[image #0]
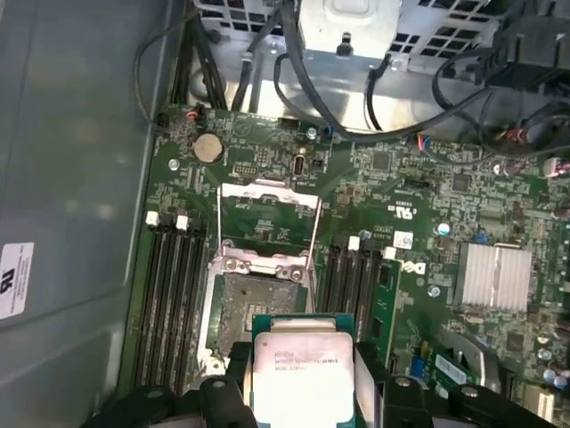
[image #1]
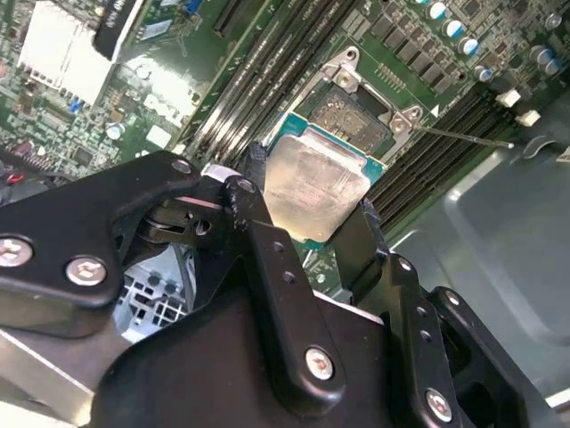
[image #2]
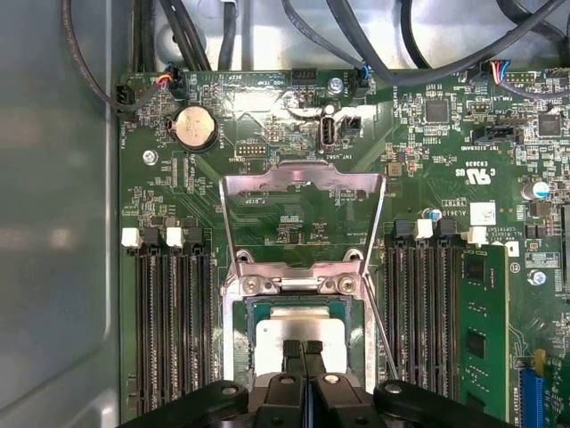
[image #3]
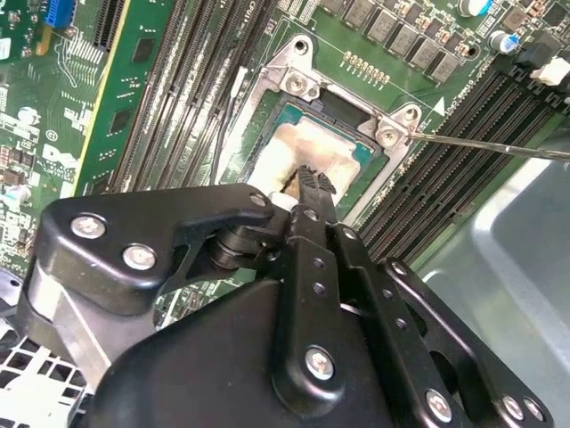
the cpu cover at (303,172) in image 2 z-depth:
0.17 m
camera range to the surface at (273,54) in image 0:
0.27 m
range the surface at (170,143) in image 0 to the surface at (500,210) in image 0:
0.24 m
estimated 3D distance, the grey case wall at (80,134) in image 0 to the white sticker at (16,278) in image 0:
0.07 m
